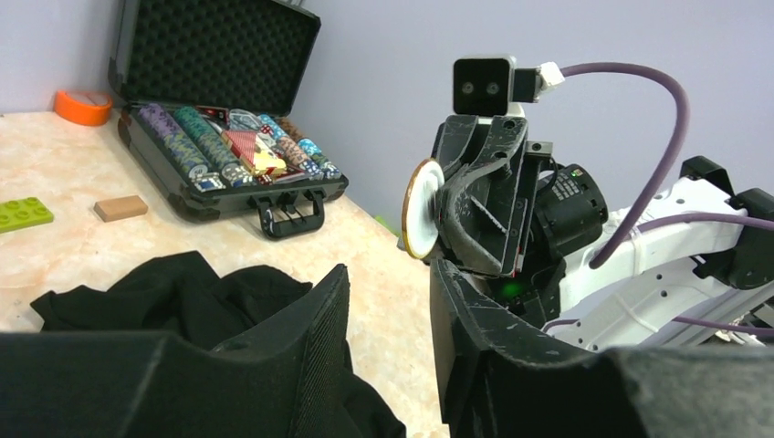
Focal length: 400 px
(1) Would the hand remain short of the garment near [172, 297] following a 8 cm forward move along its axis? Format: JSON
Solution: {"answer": true}
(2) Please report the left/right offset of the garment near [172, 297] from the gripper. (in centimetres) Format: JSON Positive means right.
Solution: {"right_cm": -22}
